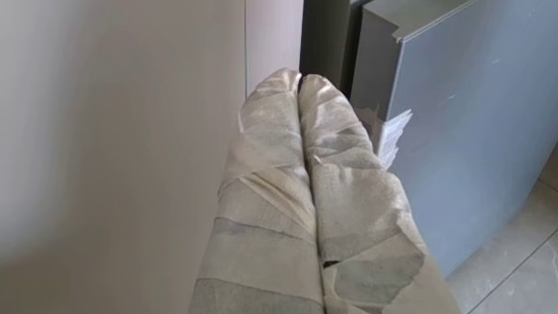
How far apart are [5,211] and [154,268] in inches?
8.75

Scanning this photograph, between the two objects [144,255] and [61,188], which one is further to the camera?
[144,255]

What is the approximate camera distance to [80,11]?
37.3 cm

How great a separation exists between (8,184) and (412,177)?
1.547ft

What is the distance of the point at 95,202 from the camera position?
19.76 inches

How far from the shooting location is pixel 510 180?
1.103m

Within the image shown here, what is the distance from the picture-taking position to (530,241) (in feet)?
4.462

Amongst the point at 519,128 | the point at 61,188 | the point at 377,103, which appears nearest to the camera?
the point at 61,188

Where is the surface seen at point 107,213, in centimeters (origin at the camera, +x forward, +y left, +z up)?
(52.3, 15.3, -4.8)

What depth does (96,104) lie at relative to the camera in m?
0.434

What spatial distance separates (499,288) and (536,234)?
0.585 feet

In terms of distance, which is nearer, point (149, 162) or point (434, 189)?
point (149, 162)

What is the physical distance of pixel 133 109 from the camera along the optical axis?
46.3 cm

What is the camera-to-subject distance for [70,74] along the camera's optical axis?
401mm

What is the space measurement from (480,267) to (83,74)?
1102 millimetres

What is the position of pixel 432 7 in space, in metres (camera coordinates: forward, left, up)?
(0.548, -0.137, 0.137)

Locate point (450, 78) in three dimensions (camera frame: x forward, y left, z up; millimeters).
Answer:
(630, -175, 83)

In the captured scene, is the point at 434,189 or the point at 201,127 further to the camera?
the point at 434,189

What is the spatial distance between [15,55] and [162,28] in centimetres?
10.9

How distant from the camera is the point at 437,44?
1.847ft

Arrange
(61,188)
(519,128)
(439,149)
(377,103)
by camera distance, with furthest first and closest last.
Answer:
1. (519,128)
2. (439,149)
3. (377,103)
4. (61,188)

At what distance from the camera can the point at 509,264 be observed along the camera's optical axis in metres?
1.324

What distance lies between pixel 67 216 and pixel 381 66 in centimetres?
30.5
